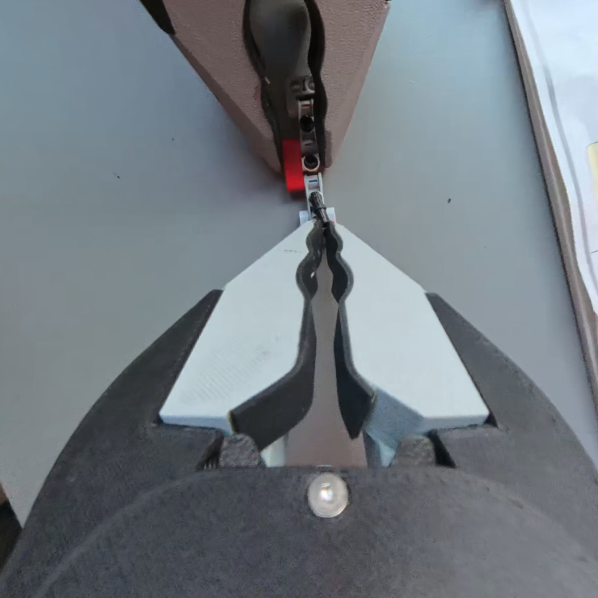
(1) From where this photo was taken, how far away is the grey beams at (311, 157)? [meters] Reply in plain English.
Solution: The estimated depth of the grey beams at (311, 157) from the camera is 0.144m.
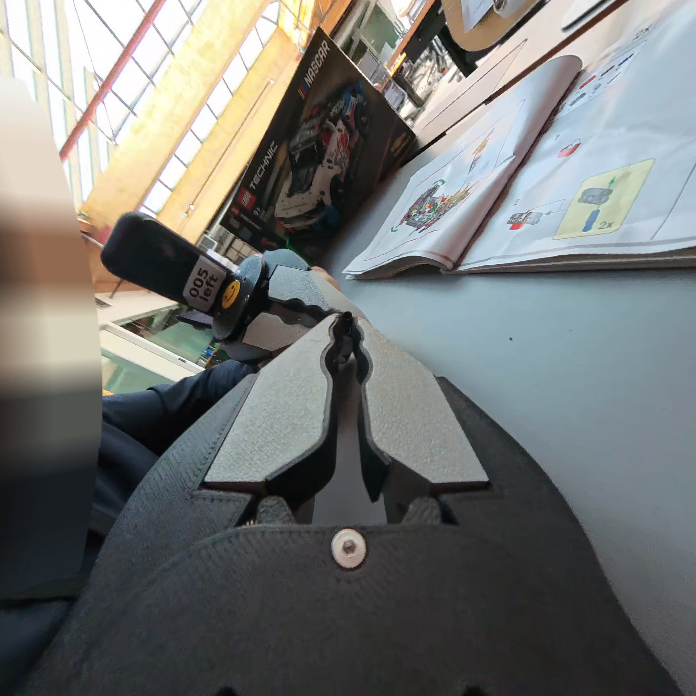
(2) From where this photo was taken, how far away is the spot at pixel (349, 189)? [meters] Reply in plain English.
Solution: The estimated depth of the spot at pixel (349, 189) from the camera is 0.711m.
